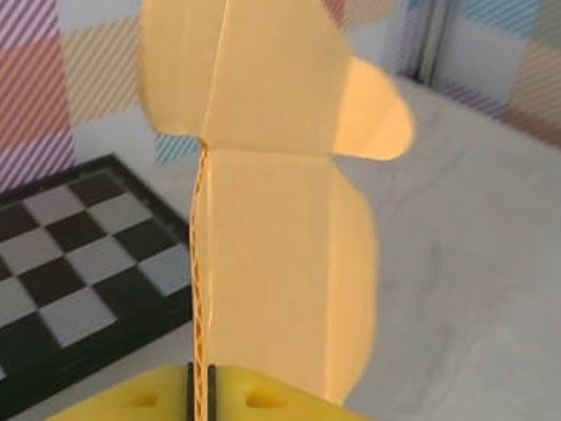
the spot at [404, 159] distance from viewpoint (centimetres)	68.6
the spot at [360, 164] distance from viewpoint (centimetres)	67.0
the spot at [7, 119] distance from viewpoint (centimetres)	49.0
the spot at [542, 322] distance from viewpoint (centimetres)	52.1
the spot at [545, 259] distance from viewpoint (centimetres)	58.1
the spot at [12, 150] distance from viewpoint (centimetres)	50.8
